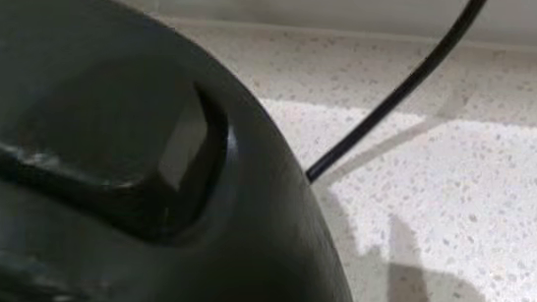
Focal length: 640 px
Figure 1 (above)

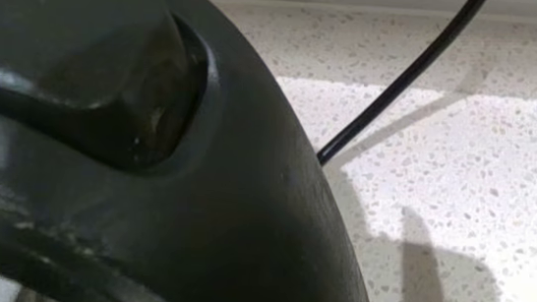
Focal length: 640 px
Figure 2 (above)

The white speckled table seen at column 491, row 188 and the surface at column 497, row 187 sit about 0.3 cm from each other.
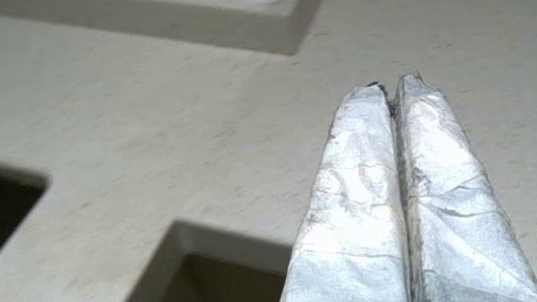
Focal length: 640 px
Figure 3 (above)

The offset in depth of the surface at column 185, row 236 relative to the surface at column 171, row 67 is -10.3 cm.
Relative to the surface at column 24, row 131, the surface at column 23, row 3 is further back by 9.0 cm.
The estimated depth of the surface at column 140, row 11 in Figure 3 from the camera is 54.6 cm.
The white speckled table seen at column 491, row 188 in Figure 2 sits 29.9 cm from the camera.
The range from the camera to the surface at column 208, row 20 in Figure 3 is 52.7 cm.
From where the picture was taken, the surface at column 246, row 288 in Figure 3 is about 45.0 cm away.
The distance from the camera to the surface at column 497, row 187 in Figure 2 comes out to 29.9 cm.
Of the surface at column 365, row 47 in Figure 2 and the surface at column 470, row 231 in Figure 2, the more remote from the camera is the surface at column 365, row 47 in Figure 2.
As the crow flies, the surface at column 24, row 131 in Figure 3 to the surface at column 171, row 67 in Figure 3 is 12.1 cm.
